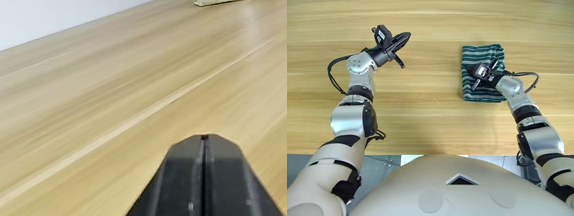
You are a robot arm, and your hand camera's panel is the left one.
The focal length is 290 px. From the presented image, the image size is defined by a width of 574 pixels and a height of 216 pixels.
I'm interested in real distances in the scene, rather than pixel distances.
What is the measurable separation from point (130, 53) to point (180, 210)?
0.437 m

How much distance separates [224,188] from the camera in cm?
6.3

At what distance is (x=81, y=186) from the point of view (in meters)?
0.245

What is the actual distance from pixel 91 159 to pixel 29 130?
109 millimetres

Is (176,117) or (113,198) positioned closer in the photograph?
(113,198)

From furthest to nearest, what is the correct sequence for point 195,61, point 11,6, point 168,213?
1. point 11,6
2. point 195,61
3. point 168,213

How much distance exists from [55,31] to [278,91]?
0.559 m

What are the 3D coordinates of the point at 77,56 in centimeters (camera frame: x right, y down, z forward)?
(-10.9, -8.7, 53.2)

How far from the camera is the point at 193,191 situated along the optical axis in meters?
0.064

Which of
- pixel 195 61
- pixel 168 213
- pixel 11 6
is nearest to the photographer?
pixel 168 213

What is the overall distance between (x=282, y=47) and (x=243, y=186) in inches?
14.20

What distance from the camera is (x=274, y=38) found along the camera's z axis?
1.312 ft

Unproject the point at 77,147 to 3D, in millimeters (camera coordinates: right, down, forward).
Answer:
(-60, 38, 293)

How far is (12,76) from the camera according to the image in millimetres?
515

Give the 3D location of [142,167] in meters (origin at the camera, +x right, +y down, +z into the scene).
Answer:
(0.000, 0.048, 0.242)

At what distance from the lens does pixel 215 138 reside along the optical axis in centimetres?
8.5

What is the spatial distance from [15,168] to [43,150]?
1.07 inches

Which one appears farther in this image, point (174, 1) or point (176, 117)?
point (174, 1)

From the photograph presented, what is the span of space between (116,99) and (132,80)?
4.5 centimetres

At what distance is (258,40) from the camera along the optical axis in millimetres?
404

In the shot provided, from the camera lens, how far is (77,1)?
709 millimetres

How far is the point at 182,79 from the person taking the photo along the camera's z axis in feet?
1.177

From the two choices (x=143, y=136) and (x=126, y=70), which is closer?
(x=143, y=136)
